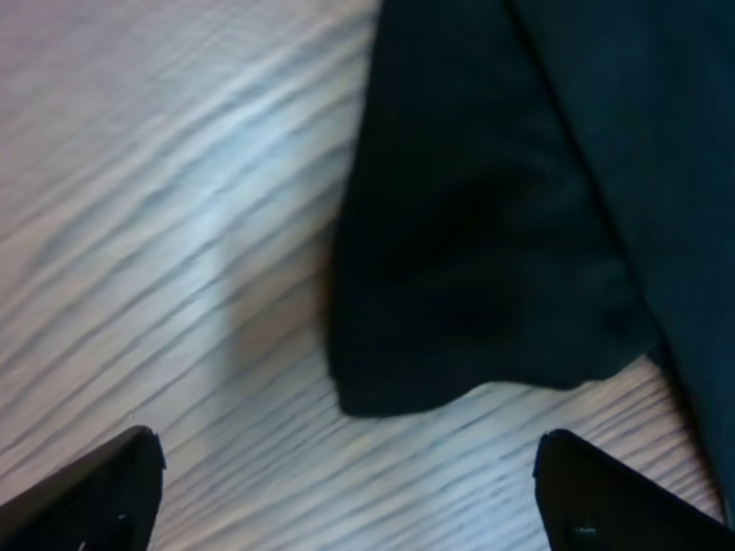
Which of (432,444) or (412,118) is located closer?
(412,118)

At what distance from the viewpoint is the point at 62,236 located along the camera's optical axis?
16.0 cm

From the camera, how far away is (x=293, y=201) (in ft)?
0.536

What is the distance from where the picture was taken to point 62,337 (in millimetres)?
166

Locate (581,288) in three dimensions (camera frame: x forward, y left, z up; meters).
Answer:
(0.159, -0.067, -0.004)

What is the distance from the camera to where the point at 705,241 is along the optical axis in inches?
6.18

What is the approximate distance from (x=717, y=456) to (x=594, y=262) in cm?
8.1

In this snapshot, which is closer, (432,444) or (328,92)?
(328,92)

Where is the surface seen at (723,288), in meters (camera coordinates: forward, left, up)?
(0.158, -0.111, -0.004)

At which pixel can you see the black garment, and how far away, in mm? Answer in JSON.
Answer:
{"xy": [553, 182], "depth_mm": 158}

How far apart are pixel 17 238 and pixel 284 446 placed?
0.115m

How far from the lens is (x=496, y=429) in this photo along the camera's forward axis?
0.184 m

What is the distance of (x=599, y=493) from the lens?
7.4 cm

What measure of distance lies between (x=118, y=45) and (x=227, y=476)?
0.151 metres

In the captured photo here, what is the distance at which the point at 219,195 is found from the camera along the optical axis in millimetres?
161

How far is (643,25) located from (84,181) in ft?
0.585

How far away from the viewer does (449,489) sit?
0.187 metres
